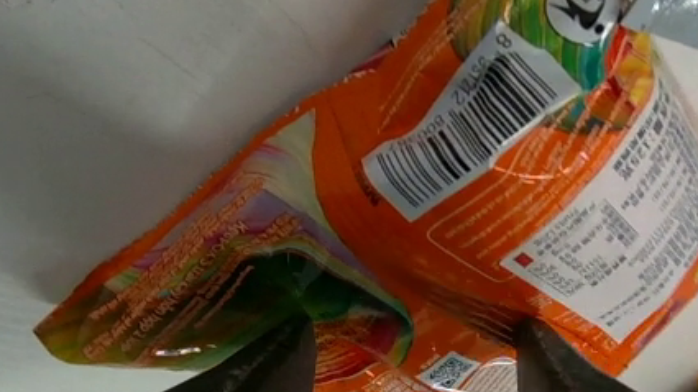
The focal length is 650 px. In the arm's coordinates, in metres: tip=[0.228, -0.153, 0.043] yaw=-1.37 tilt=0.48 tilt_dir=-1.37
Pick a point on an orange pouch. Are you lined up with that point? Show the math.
Orange pouch: pixel (480, 181)
Where the gripper would land: (411, 324)
Gap right in the image ≈ 0.010 m
Gap up in the image ≈ 0.050 m
Image right, in the arm's axes = (cos(yaw), sin(yaw)) = (cos(-1.37), sin(-1.37)) = (0.199, -0.980)
Image up, in the arm's axes = (-sin(yaw), cos(yaw)) = (0.980, 0.199)
Move = gap right · image right + gap up · image up = 0.010 · (0.199, -0.980) + 0.050 · (0.980, 0.199) = (0.051, 0.000) m
Target = tip + move = (0.228, -0.153) + (0.051, 0.000) = (0.279, -0.153) m
Distance to move = √(0.051² + 0.000²) = 0.051 m
Lined up (within 0.02 m)? 0.051 ≥ 0.02, so no
